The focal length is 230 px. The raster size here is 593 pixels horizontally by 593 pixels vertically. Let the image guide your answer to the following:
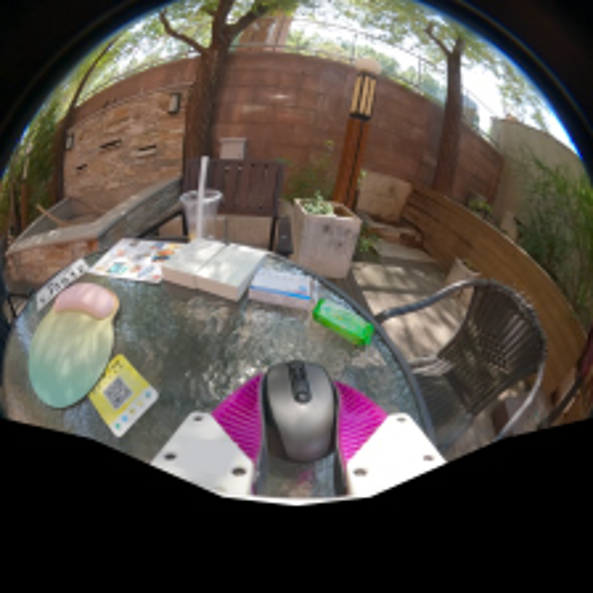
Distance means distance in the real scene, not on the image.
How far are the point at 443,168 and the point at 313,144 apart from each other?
1851 mm

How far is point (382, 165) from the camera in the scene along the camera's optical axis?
289.4 cm

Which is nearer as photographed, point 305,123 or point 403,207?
point 305,123

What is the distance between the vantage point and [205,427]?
0.281 ft

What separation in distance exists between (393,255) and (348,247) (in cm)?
105.2

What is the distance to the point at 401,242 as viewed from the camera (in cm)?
283.3

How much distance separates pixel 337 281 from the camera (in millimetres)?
1821

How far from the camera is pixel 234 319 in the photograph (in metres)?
0.32

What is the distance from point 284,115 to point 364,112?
1439 millimetres

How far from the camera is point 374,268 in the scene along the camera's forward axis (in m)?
2.13

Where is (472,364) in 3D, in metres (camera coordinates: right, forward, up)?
(0.629, 0.619, -0.244)

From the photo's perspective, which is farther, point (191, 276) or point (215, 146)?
point (215, 146)

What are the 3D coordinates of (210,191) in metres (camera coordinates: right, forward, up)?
(-0.183, 0.433, 0.221)

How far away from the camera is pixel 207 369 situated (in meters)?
0.25

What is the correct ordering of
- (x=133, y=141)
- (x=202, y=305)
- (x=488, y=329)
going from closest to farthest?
1. (x=202, y=305)
2. (x=488, y=329)
3. (x=133, y=141)

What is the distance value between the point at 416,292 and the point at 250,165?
174.0 centimetres

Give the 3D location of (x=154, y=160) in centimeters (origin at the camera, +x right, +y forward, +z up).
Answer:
(-190.3, 224.3, 181.7)

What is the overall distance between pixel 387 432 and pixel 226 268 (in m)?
0.34

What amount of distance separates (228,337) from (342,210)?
1.75 m

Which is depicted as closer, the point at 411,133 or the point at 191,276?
the point at 191,276

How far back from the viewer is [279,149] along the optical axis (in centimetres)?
269.0

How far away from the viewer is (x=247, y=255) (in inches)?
16.06

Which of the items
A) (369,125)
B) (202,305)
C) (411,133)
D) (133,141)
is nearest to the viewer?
(202,305)
